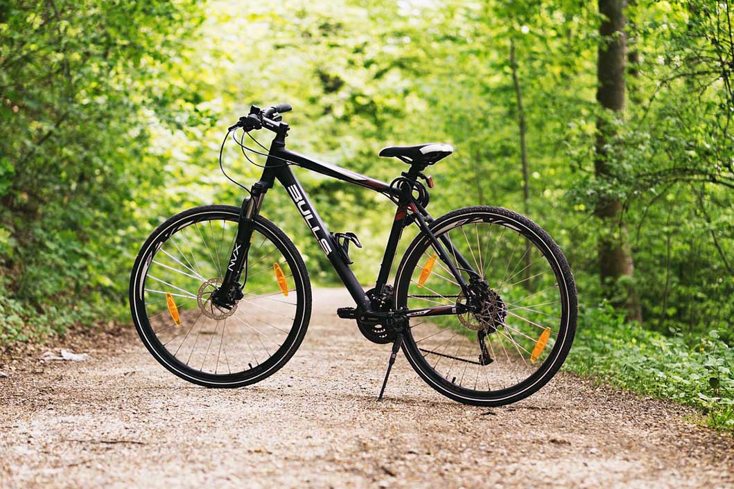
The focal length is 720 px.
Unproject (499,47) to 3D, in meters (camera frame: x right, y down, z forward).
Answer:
(1.75, -2.62, 9.70)

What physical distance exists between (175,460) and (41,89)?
5.19 m

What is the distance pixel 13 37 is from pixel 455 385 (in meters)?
4.86

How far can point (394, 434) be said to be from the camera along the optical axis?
3.04 meters

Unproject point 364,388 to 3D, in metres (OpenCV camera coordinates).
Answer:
(-0.02, 0.82, 4.10)

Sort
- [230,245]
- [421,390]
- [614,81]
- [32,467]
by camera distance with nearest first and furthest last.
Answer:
[32,467]
[421,390]
[230,245]
[614,81]

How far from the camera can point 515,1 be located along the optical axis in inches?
351

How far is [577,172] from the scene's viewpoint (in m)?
7.83

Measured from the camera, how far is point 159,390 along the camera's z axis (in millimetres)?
3971

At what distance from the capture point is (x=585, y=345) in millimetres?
5808

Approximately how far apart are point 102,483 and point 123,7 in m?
5.37

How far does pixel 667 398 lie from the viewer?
3.92 m

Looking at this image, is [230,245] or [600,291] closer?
[230,245]

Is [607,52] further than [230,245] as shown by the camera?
Yes

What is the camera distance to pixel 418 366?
3.83 m

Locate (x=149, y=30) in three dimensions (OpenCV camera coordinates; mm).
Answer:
(-2334, -2293, 7748)

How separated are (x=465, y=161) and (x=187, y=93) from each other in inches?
164

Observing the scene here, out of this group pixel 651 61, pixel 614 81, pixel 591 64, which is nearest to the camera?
pixel 651 61

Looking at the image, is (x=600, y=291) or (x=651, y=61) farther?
(x=600, y=291)

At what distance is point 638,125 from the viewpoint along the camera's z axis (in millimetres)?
6765

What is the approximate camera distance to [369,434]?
304 cm

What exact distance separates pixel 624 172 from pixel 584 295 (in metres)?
2.88

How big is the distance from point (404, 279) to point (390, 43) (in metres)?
13.2
